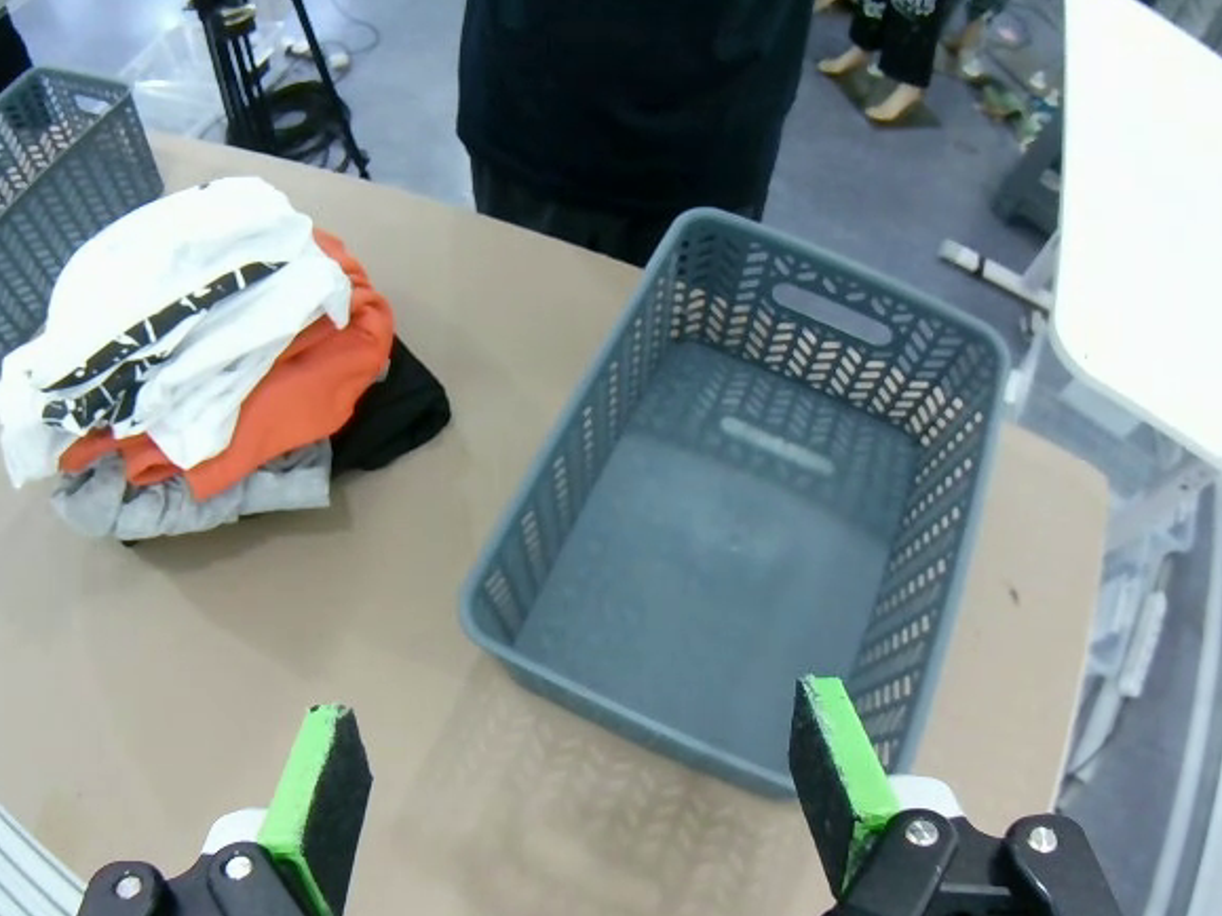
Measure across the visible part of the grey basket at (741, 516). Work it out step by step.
Physical size ≈ 22.0 cm
Edge pixels: (562, 419), (956, 598)
Size in the image = √((956 − 562)² + (598 − 419)²) = 433 px
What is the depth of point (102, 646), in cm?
44.4
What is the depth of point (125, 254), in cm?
39.1
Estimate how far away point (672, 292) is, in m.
0.490
